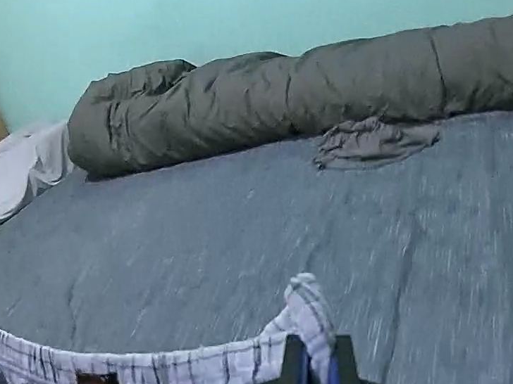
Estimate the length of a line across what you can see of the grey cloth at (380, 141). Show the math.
Real size ≈ 21.4 cm
Edge pixels: (318, 145), (437, 138)
Size in pixels = √((437 - 318)² + (145 - 138)²) = 119 px
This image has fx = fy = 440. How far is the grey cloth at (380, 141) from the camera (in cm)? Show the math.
Distance from the camera = focal length · real size / size in pixels = 440 · 21.4 / 119 = 79.1 cm
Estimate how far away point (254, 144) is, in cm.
90.0
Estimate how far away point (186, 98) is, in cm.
91.7
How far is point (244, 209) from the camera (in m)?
0.670
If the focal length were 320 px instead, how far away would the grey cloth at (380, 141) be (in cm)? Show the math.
Distance from the camera = focal length · real size / size in pixels = 320 · 21.4 / 119 = 57.5 cm
